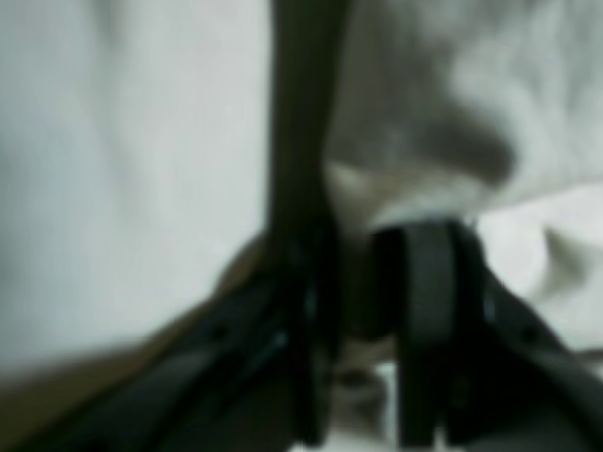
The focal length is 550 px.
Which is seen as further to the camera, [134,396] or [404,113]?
[404,113]

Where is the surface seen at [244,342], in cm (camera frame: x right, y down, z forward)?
(-0.8, 1.7, 8.2)

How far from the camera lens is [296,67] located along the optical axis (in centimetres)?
10.2

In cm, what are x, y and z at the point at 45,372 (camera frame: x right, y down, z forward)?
(-4.5, 2.6, 10.1)

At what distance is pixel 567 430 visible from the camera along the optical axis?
0.204ft

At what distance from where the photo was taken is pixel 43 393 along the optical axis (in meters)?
0.102

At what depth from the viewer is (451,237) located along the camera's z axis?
94 mm

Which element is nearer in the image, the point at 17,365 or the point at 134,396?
the point at 134,396

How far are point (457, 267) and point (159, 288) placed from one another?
5.5cm

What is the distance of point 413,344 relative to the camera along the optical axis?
0.087 meters

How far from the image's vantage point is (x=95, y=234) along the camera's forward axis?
0.098 metres

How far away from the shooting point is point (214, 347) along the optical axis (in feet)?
0.267

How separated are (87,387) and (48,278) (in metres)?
0.023

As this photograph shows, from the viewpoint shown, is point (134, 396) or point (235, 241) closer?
point (134, 396)

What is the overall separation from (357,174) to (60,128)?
48 mm

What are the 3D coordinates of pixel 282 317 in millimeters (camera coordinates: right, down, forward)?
(-3, 15, 89)

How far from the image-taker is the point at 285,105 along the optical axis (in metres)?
0.103

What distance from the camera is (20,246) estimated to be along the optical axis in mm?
94

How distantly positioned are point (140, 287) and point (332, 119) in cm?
4.6

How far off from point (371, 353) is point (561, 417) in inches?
1.89

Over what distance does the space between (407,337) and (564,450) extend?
0.031 meters
